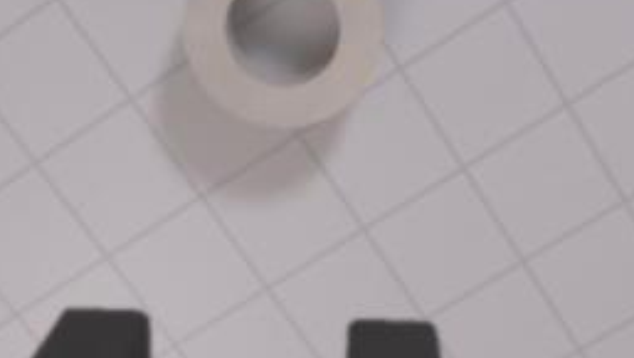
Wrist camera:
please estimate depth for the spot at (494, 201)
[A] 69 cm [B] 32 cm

[B]

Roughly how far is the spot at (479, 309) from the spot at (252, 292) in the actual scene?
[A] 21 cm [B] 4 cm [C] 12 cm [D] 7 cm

[D]

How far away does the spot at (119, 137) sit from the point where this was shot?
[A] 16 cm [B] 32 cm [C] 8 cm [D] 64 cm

[B]

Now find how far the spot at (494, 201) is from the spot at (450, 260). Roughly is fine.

2 cm.

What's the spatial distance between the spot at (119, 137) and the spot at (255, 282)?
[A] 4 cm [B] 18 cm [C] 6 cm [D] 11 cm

[C]

